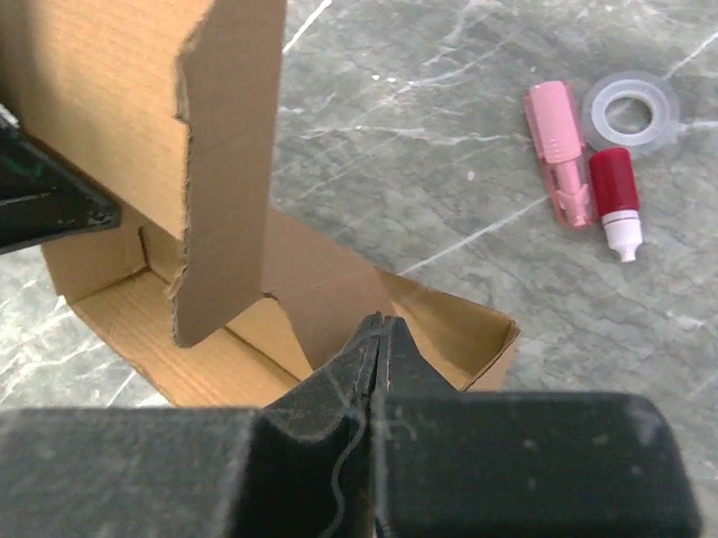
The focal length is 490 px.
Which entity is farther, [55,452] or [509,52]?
[509,52]

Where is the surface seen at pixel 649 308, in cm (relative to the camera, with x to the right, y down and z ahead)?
(14.9, 2.1, 23.6)

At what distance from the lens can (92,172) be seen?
0.644 ft

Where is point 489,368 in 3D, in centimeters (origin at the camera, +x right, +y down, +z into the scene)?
(4.6, 3.5, 16.6)

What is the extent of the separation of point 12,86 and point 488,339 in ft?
0.75

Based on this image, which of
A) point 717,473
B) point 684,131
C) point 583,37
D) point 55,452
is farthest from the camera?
point 583,37

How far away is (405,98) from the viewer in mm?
303

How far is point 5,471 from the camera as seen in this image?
3.3 centimetres

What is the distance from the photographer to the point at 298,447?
0.142 ft

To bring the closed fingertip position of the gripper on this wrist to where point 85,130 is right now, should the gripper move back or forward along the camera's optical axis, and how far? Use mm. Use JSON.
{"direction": "forward", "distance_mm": 41}

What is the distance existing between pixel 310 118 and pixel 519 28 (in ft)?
0.47

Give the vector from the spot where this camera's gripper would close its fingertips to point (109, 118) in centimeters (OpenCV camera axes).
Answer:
(-9.4, -7.0, 2.6)

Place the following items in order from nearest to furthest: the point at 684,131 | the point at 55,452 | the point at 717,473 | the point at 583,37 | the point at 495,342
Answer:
the point at 55,452 → the point at 495,342 → the point at 717,473 → the point at 684,131 → the point at 583,37

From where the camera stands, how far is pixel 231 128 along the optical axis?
102 millimetres

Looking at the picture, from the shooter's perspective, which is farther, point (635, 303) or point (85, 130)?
point (635, 303)

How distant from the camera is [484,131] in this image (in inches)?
11.12

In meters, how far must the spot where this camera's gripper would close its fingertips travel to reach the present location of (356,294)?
0.03

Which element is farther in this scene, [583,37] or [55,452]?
[583,37]

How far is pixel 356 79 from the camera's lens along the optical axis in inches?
12.45

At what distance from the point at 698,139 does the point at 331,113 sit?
215 millimetres

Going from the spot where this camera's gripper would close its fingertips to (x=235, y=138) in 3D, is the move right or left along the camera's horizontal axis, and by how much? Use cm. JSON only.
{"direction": "left", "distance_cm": 3.4}

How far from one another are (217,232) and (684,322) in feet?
0.76

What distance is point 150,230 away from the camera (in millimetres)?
296

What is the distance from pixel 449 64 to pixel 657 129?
0.13 metres

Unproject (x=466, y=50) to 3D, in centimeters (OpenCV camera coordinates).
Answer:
(6.7, -13.6, 29.7)

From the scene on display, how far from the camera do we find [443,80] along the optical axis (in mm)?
297

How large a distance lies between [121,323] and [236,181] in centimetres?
20.2
